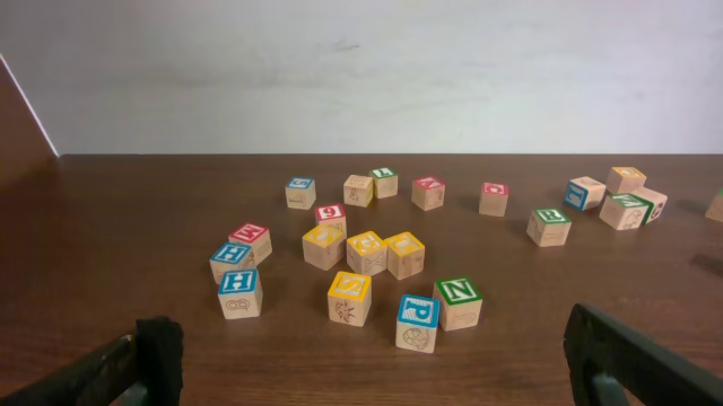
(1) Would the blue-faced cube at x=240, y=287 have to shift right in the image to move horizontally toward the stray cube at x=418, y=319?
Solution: yes
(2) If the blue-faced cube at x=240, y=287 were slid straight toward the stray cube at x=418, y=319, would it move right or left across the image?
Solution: right
